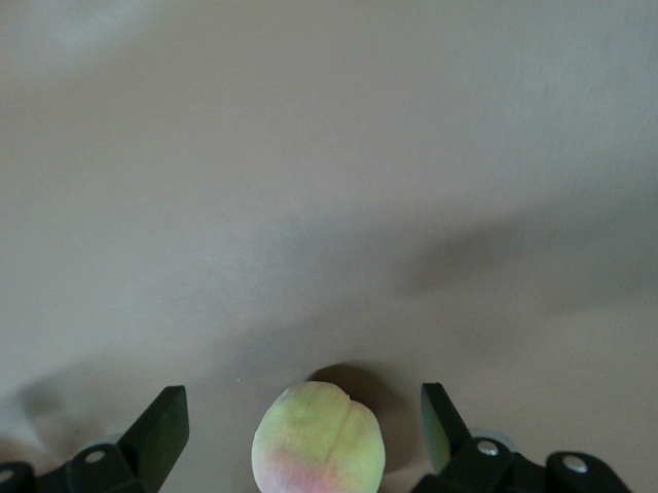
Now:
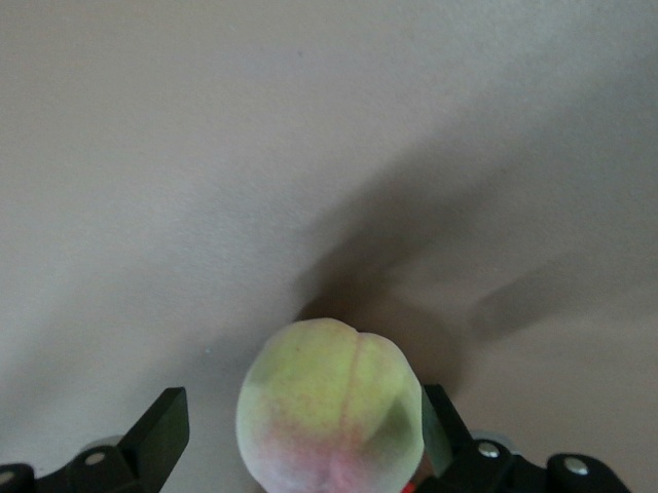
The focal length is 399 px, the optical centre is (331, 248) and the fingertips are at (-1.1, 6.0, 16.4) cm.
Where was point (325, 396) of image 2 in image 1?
[320, 440]
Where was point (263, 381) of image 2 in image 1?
[281, 418]
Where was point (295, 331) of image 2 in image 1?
[309, 389]
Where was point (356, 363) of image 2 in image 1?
[345, 423]
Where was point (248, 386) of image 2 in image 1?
[269, 418]
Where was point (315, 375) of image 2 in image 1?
[316, 424]
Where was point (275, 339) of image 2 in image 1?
[294, 390]
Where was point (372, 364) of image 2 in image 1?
[355, 426]
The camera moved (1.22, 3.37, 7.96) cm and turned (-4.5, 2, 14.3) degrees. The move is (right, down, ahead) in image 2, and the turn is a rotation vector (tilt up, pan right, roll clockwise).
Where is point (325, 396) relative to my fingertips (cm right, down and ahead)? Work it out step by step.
Match in image 1: (320, 440)
Lens distortion: small, but there's too little parallax to triangulate reliably
Depth ≈ 14.1 cm
Right of the camera = (x - centre x) * depth / focal length = (325 - 331) * 14.1 / 399 = -0.2 cm
Down from the camera = (y - centre y) * depth / focal length = (396 - 248) * 14.1 / 399 = 5.2 cm
Offset = (right, down, depth) - fingertips = (-0.2, 5.2, 14.1) - (-1.1, 6.0, 16.4) = (0.9, -0.8, -2.3) cm
Between the fingers? yes
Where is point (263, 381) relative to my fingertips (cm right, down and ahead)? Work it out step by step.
Match in image 1: (281, 418)
Lens distortion: small
Corrected for the turn = (281, 418) rotated by (4.5, -2, -14.3) degrees = (307, 391)
Parallax in x = 307 - 263 = 44 px
Pixels from centre = 307 - 331 = -24 px
Depth = (focal length * move right - pixels from centre * move ahead) / parallax = (399 * 1.22 - (-24) * 7.96) / 44 = (486.78 - (-191.04)) / 44 = 677.82 / 44 = 15.4 cm
Right of the camera = (x - centre x) * depth / focal length = (263 - 331) * 15.4 / 399 = -2.6 cm
Down from the camera = (y - centre y) * depth / focal length = (381 - 248) * 15.4 / 399 = 5.1 cm
Offset = (right, down, depth) - fingertips = (-2.6, 5.1, 15.4) - (-1.1, 6.0, 16.4) = (-1.5, -0.9, -1.0) cm
Between the fingers? yes
